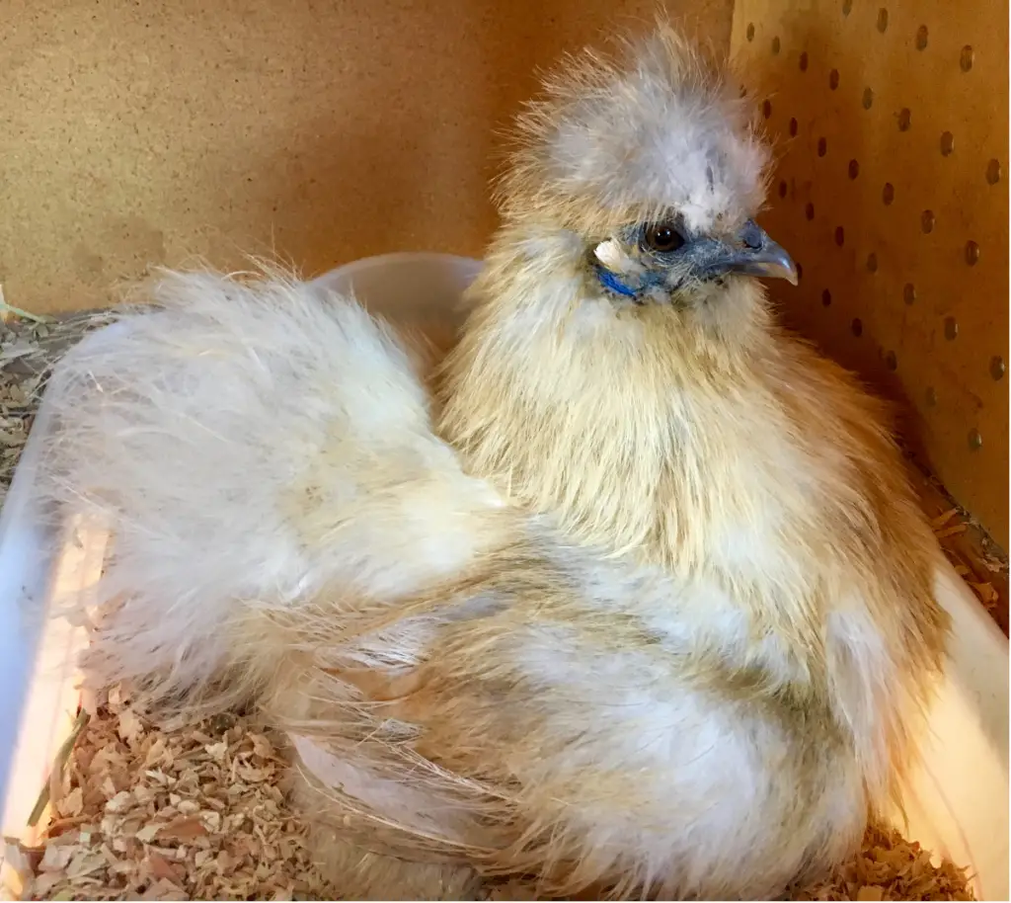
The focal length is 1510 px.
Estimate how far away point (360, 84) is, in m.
0.644
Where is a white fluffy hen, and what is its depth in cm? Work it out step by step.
Location: (533, 531)
Opposite edges: (53, 403), (939, 634)
Apparent span = sqrt((939 - 53)^2 + (634 - 403)^2) = 916 px
True span ≈ 30.0 cm
Distance = focal length * true span / apparent span = 1510 * 30.0 / 916 = 49.5 cm
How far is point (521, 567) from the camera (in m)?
0.496
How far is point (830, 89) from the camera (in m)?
0.567
